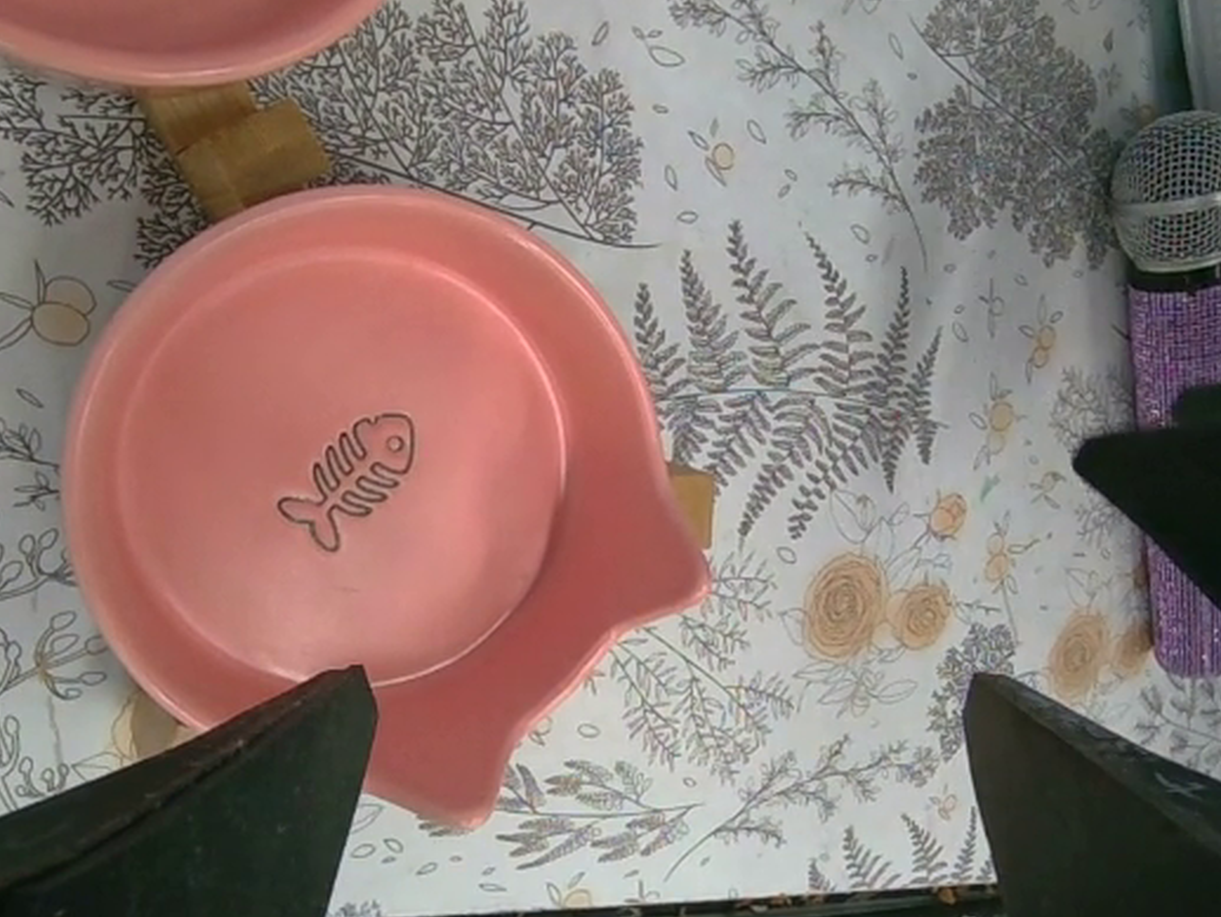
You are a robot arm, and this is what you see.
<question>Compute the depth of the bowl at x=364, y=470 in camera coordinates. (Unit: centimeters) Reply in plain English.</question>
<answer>Relative to the camera, the bowl at x=364, y=470 sits at a depth of 24 centimetres.</answer>
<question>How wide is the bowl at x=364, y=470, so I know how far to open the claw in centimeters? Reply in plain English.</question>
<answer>The span of the bowl at x=364, y=470 from edge to edge is 13 centimetres.</answer>
